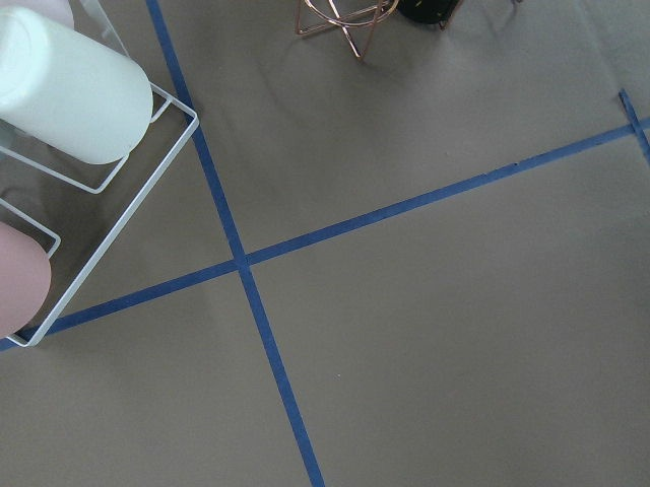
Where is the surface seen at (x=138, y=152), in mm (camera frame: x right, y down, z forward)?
(-159, -80, 402)

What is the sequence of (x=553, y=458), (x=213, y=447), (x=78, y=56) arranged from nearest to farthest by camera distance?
(x=78, y=56) → (x=213, y=447) → (x=553, y=458)

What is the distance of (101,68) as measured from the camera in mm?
275

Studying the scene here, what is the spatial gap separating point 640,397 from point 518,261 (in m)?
0.162

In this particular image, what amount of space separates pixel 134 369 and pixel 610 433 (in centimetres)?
40.9

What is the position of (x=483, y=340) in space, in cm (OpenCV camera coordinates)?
(13.8, 8.2, 41.1)

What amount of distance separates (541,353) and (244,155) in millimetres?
313

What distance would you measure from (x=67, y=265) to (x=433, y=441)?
1.093ft

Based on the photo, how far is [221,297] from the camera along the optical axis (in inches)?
15.44

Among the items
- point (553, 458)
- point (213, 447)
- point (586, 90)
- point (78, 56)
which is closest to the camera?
point (78, 56)

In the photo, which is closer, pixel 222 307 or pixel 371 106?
pixel 222 307

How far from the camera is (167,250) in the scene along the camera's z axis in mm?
393

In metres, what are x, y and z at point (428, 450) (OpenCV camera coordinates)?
(0.085, 0.170, 0.392)

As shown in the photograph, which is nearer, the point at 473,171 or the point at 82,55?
the point at 82,55

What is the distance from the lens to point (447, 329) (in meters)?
0.409

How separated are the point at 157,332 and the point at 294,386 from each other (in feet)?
0.390

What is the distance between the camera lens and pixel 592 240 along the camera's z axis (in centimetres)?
43.6

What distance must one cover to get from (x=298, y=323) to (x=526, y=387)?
0.206 meters

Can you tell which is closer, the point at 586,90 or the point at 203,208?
the point at 203,208

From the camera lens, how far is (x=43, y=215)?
385 mm

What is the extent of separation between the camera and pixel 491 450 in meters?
0.398

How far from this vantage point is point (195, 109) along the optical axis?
16.28 inches

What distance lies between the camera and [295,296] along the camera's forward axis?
399 millimetres
